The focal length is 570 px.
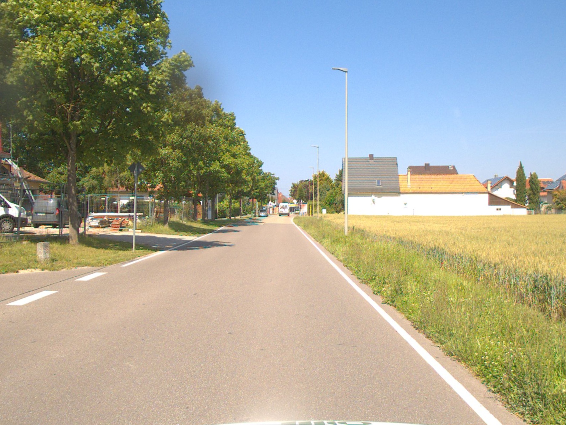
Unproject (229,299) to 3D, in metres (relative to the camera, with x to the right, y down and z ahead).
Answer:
(-0.91, 1.42, 9.85)

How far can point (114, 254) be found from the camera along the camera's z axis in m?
17.9

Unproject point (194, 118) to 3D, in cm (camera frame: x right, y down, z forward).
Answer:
(-533, -536, 3442)

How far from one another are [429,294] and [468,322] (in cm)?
265

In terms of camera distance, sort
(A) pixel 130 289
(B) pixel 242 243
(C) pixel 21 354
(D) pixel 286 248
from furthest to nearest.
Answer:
(B) pixel 242 243
(D) pixel 286 248
(A) pixel 130 289
(C) pixel 21 354

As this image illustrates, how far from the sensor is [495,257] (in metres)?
11.2

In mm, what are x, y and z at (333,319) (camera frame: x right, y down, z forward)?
(718, 1439, 8057)

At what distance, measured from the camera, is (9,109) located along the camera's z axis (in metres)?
20.3

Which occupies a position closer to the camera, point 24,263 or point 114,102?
point 24,263

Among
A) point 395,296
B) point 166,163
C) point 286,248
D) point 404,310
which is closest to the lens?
point 404,310

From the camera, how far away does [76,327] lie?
7.53 meters

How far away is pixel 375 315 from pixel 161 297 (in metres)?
3.78

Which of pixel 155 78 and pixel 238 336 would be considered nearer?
pixel 238 336

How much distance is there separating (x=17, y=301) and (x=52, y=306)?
3.00ft

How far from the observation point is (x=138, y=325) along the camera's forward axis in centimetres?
761

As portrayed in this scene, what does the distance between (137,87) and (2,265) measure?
8.32 meters

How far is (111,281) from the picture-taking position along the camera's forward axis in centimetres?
1205

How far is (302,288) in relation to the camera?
1131 centimetres

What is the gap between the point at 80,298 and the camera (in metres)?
9.83

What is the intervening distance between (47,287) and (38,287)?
0.59ft

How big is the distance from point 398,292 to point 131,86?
38.5 ft

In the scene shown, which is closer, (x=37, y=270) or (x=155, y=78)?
(x=37, y=270)

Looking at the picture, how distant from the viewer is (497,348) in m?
5.51
